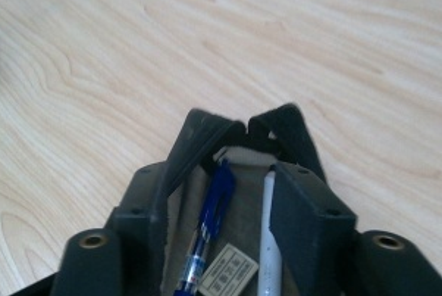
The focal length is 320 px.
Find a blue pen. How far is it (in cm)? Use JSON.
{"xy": [201, 242], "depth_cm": 19.1}
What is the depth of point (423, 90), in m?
0.24
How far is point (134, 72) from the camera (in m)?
0.29
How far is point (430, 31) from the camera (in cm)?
26.5
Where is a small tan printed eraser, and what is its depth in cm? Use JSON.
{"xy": [230, 277], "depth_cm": 18.0}
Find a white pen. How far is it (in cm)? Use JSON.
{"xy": [268, 278], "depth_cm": 17.8}
